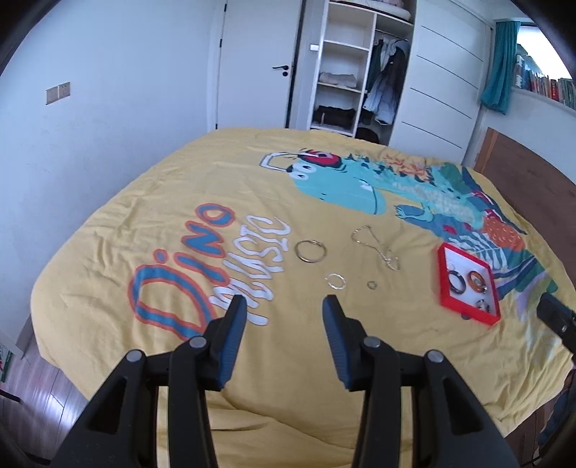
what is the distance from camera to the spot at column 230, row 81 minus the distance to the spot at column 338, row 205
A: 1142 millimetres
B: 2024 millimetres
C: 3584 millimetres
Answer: A
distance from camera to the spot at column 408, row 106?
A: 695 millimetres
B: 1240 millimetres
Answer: B
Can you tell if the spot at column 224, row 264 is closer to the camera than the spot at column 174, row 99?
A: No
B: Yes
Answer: B
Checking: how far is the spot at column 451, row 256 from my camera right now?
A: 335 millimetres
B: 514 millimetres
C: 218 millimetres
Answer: B
